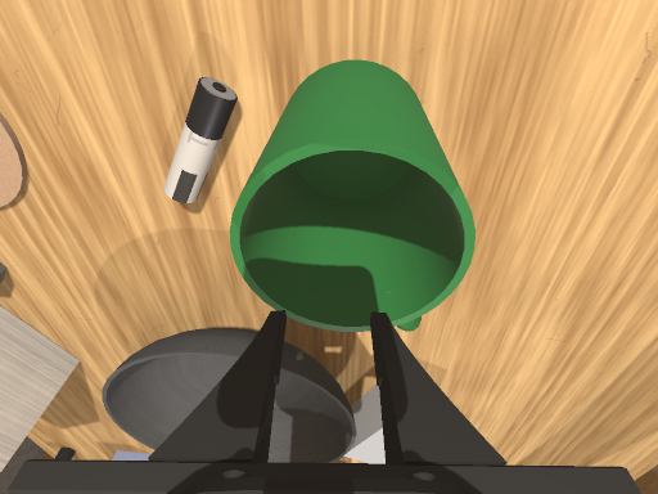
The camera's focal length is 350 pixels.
From the fingertips, the distance to the mug at (352,206) comes to 9.1 centimeters.
Between the bowl at (188,380) and the battery at (199,139), the closer to the fingers is the battery.
Point (59,12) lies to the gripper's left.
Right now, point (1,457) is 31.3 centimeters from the gripper tips.
Seen from the wrist camera, point (32,89) is offset from the fingertips by 15.0 centimeters to the left.
